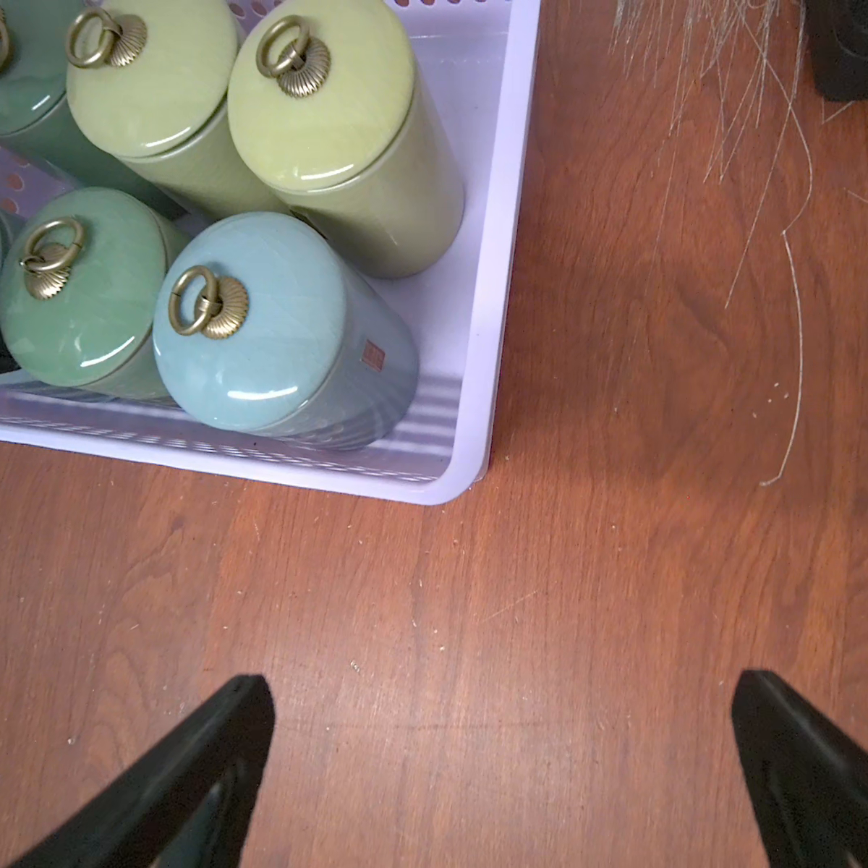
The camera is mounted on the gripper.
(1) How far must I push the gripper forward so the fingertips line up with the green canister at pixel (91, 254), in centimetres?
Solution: around 13.3 cm
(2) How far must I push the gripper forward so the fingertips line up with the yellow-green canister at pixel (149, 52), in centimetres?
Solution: around 17.1 cm
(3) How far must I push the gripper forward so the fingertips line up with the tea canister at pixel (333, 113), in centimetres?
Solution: around 14.3 cm
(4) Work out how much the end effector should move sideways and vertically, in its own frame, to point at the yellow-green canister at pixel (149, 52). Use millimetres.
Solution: 144 mm left and 126 mm up
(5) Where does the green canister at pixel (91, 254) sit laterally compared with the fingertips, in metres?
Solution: 0.163 m left
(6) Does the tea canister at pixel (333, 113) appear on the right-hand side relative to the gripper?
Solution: nope
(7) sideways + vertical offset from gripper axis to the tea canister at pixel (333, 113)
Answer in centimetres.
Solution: 6.5 cm left and 10.4 cm up
